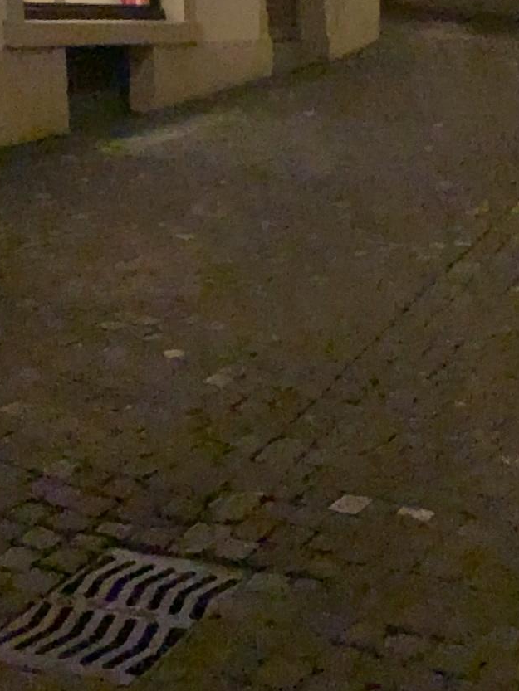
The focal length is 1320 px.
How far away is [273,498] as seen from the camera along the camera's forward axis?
10.8ft

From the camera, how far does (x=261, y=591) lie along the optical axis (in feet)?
9.41

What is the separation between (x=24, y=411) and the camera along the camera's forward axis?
12.7 ft

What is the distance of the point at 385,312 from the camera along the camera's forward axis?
4609 mm

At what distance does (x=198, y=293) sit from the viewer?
16.0 feet

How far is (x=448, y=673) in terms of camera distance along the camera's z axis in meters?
2.47

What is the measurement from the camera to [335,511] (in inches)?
126
